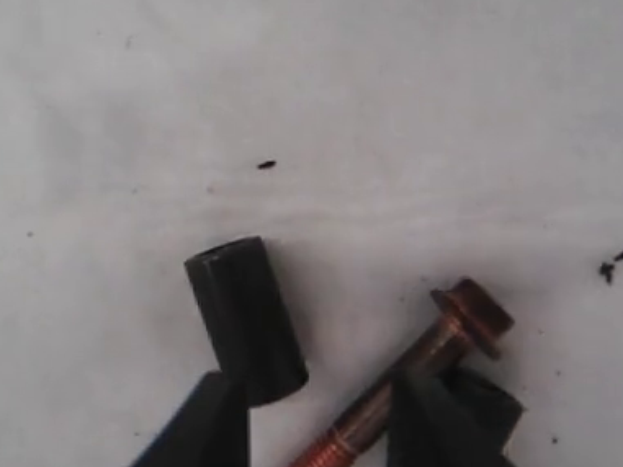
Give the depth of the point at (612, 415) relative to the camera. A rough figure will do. 18 cm
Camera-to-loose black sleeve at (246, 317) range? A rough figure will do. 16 cm
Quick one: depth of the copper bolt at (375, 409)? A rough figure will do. 17 cm
